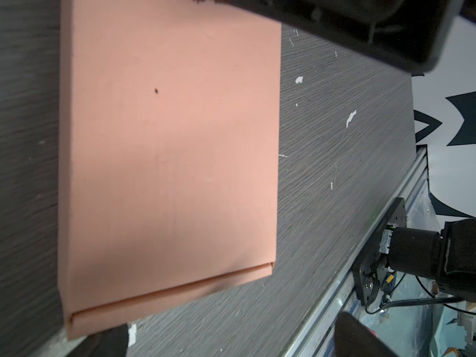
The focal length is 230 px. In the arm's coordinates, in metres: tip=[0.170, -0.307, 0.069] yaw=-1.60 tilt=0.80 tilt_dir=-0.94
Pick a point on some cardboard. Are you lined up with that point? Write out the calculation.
Cardboard: at (170, 69)
Going straight down, the gripper lands at: (164, 285)
Offset right in the picture ≈ -0.017 m, ignoring height (the point only appears right of the landing spot because of the viewpoint)
Offset up in the picture ≈ 0.100 m
Picture right, in the arm's axes = (cos(yaw), sin(yaw)) = (cos(-1.60), sin(-1.60)) = (-0.029, -1.000)
Picture up, in the arm's axes = (-sin(yaw), cos(yaw)) = (1.000, -0.029)
Move = offset right * picture right + offset up * picture up = -0.017 * (-0.029, -1.000) + 0.100 * (1.000, -0.029) = (0.100, 0.014) m
New position = tip + move = (0.170, -0.307) + (0.100, 0.014) = (0.270, -0.293) m
Distance to move = sqrt(0.100^2 + 0.014^2) = 0.101 m
Lined up (within 0.02 m)? 0.101 >= 0.02, so no
